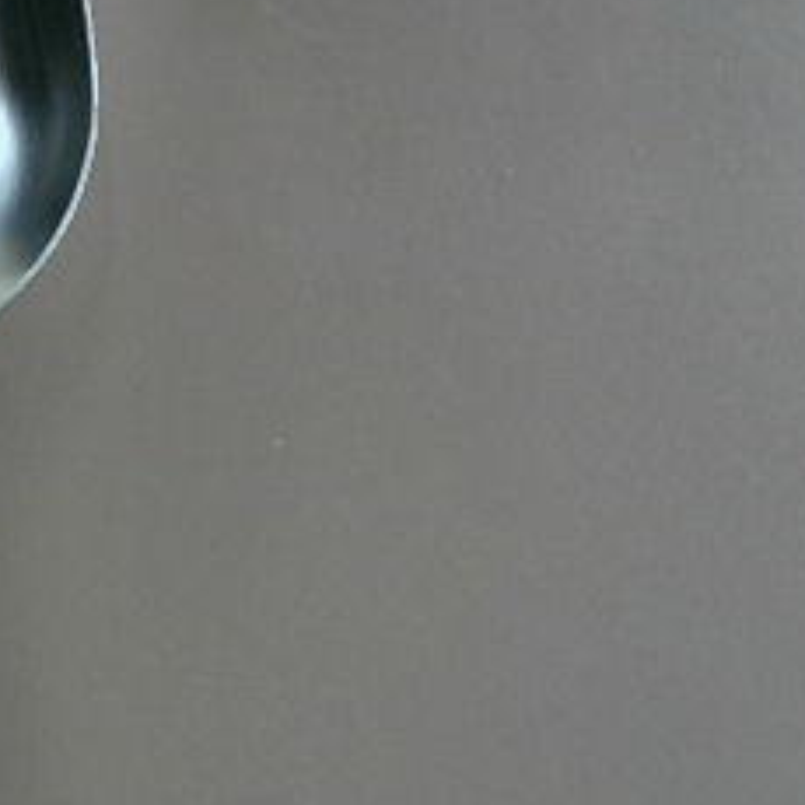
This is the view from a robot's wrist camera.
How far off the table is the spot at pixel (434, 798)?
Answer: 0.0 inches
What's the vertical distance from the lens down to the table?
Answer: 12.7 inches
